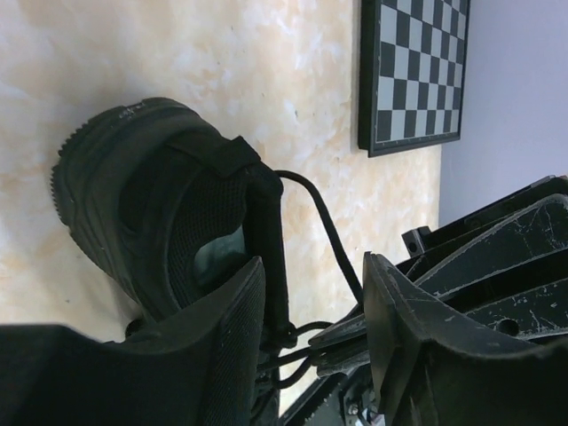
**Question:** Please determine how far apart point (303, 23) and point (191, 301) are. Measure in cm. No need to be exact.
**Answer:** 27

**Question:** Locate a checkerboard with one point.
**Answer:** (415, 71)

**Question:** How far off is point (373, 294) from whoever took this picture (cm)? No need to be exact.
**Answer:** 11

